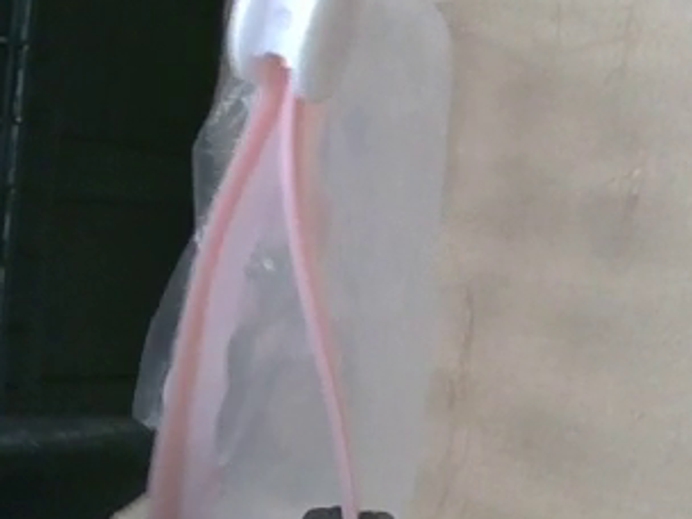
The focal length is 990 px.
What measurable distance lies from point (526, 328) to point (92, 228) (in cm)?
19.8

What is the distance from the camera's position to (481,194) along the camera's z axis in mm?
343

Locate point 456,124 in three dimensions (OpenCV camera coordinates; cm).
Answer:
(4.0, -4.8, 35.5)

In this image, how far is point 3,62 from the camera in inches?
15.16

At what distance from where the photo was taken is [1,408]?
399 millimetres

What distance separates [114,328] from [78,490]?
0.29 meters

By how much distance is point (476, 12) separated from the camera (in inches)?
13.68

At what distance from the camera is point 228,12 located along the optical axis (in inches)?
18.36

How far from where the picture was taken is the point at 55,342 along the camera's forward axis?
0.41 metres

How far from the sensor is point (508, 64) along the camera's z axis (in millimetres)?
335

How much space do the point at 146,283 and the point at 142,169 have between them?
0.05 m

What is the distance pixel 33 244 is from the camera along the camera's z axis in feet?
1.30

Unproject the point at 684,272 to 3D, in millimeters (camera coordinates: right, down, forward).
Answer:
(97, 4, 280)

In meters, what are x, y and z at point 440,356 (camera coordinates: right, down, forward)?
(0.034, 0.035, 0.355)

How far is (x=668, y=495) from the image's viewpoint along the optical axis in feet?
0.92

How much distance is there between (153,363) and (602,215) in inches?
9.44
